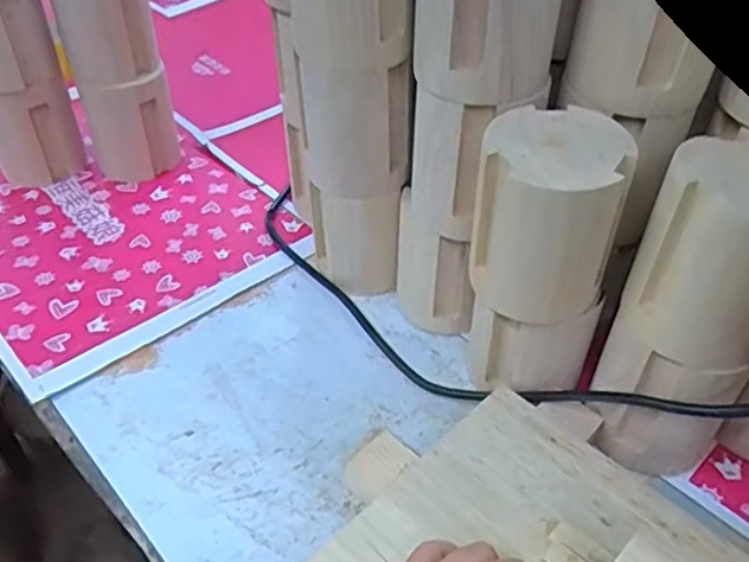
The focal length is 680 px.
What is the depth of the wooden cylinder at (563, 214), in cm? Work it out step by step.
Edges: (548, 109), (548, 324)
Actual span ≈ 12.3 cm
Span in the image = 324 - 109 = 215 px
Distance = focal length * actual span / span in the image = 680 * 12.3 / 215 = 38.9 cm
